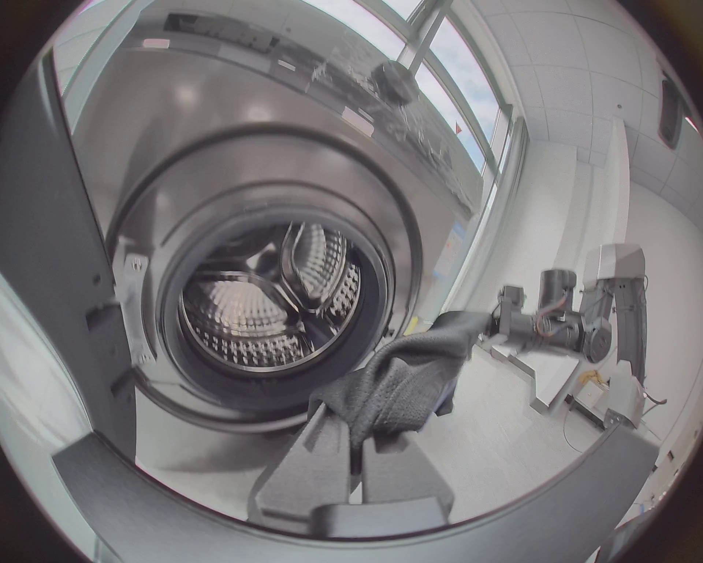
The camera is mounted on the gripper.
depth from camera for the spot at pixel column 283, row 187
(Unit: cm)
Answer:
16.7 centimeters.
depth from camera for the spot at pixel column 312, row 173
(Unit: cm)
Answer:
17.4 centimeters.
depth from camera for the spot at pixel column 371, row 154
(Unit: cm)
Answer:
18.3 centimeters.
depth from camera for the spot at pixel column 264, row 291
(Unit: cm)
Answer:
48.6 centimeters.
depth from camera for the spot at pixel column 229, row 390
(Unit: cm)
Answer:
23.2 centimeters.
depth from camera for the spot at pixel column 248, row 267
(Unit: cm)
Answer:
44.1 centimeters.
